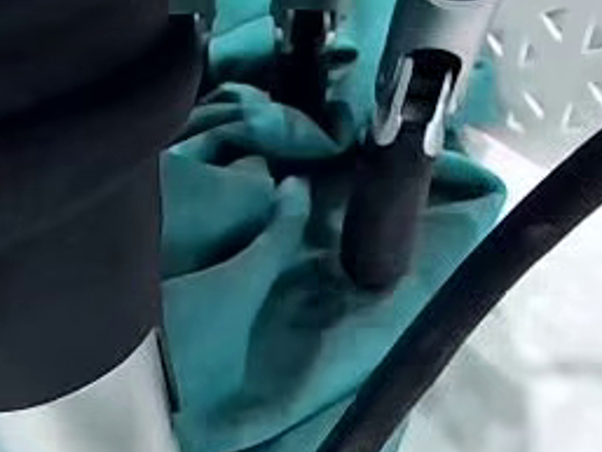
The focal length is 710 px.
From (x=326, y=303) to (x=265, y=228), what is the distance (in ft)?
0.070

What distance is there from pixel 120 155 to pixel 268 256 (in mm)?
94

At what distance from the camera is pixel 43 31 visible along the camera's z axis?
4.7 cm

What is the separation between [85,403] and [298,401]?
7.5 centimetres

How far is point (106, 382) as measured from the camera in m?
0.065

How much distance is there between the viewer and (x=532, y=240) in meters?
0.089

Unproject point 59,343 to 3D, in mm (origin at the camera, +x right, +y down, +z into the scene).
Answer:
(-22, 10, 61)

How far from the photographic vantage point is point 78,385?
6.3 cm

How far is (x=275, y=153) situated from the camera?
168 millimetres

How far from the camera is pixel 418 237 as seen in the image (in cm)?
16.7

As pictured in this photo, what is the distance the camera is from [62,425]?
0.210 feet

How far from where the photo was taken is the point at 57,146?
0.051 meters

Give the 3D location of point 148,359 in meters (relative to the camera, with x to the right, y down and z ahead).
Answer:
(-0.015, 0.013, 0.069)

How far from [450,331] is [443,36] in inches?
2.50

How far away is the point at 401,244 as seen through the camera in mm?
151

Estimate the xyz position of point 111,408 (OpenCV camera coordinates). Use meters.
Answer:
(-0.019, 0.018, 0.067)
